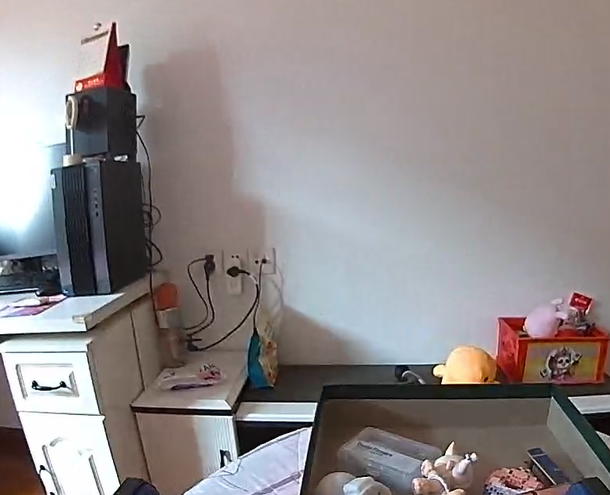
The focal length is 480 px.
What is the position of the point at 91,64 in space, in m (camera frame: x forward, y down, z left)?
(1.276, -0.567, 0.637)

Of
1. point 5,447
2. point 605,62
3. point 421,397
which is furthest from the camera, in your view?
point 5,447

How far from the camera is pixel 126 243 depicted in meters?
1.373

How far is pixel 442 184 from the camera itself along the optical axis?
1480 millimetres

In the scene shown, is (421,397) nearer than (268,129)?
Yes

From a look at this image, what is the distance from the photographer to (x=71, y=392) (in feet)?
3.526

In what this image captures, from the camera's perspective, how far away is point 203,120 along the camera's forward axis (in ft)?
5.003

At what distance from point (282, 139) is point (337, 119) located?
18.3 cm

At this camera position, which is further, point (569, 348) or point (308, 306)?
point (308, 306)

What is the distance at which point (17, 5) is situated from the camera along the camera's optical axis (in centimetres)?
154.6

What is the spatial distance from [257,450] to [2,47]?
192.9 cm

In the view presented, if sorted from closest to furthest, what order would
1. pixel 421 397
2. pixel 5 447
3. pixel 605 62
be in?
pixel 421 397 → pixel 605 62 → pixel 5 447

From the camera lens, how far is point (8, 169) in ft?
4.785

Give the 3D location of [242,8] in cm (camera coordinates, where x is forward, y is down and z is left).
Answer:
(148.2, -81.3, 22.2)

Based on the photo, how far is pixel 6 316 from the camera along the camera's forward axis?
1.127m

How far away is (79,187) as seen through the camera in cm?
121.9

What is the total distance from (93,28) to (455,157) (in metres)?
1.201

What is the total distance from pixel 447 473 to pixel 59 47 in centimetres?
185.7

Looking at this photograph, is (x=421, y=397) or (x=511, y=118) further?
(x=511, y=118)

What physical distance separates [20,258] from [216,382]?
2.727ft

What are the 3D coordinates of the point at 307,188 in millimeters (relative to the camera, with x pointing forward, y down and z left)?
(1519, -186, -5)

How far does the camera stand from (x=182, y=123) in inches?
60.32

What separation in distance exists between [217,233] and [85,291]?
0.470 metres
